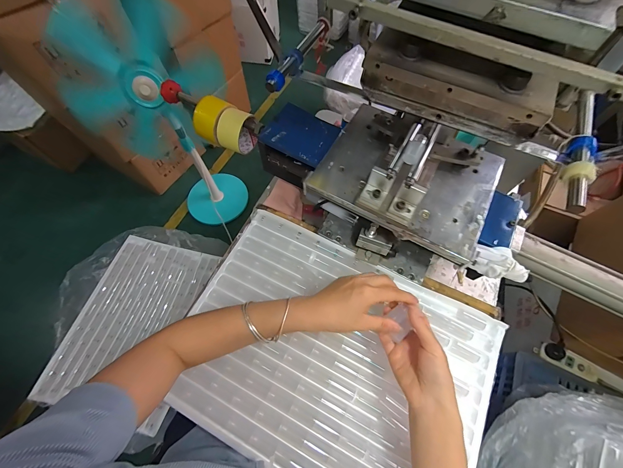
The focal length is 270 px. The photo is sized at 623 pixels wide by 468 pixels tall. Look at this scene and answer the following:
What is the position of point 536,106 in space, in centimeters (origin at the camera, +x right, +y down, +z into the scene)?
(19.3, -10.9, 23.1)

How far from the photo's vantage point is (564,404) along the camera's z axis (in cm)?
46.6

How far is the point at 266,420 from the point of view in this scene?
378mm

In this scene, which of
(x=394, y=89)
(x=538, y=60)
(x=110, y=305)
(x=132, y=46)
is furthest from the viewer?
(x=132, y=46)

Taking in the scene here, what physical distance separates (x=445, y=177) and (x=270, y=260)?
12.33 inches

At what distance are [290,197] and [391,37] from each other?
1.274 ft

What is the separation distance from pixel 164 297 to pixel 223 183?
25.20 inches

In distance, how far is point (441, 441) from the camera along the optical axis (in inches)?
11.08

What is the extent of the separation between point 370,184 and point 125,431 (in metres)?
0.372

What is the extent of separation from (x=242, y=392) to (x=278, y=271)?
187 millimetres

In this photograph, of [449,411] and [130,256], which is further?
[130,256]

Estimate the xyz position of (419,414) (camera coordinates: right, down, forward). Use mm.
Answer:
(119, 200, 299)

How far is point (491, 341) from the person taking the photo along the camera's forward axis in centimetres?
42.6

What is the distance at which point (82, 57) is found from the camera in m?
0.806

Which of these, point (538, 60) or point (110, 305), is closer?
point (538, 60)

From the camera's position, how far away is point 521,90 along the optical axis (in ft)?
0.780

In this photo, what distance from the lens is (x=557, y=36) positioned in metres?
0.179

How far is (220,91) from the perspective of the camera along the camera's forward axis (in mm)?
1241

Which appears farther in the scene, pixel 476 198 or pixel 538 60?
pixel 476 198

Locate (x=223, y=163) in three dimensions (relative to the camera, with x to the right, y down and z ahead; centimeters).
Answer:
(-45.5, -36.4, 139.2)

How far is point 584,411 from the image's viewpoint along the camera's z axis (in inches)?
17.88

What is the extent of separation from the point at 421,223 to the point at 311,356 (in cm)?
25.7

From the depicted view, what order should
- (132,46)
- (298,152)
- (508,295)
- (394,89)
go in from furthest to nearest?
(508,295)
(132,46)
(298,152)
(394,89)
